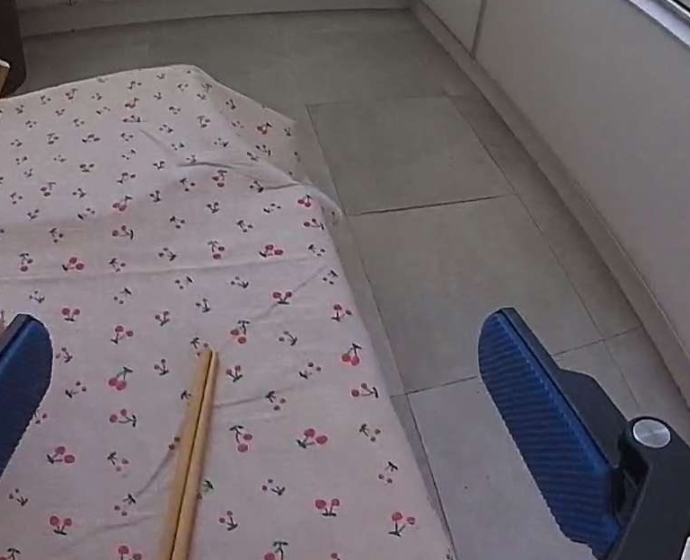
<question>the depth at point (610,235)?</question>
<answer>713 mm.</answer>
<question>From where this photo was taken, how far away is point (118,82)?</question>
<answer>529 mm.</answer>
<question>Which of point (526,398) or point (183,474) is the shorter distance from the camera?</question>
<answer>Point (526,398).</answer>
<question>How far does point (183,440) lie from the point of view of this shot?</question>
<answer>309 mm.</answer>
